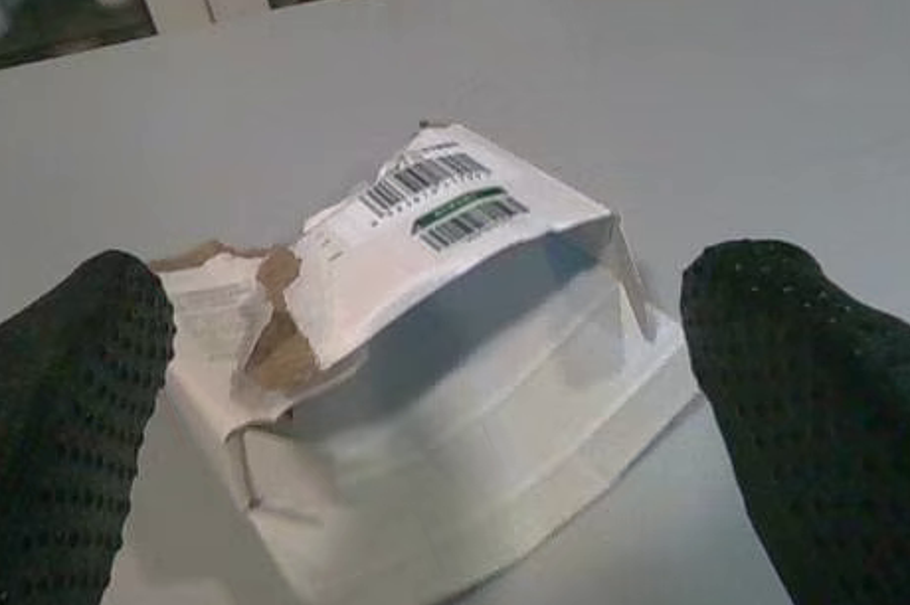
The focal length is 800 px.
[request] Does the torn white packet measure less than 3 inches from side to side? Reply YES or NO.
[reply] NO
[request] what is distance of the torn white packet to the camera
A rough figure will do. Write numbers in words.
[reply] seven inches
